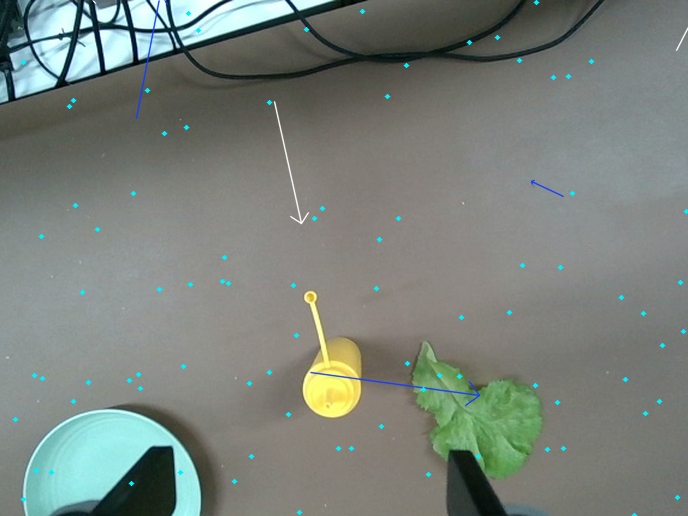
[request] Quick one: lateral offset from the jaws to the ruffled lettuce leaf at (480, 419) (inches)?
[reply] 6.3 inches to the right
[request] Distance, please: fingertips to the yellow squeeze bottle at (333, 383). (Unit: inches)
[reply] 8.0 inches
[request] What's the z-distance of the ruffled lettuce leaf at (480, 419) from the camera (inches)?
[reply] 19.8 inches
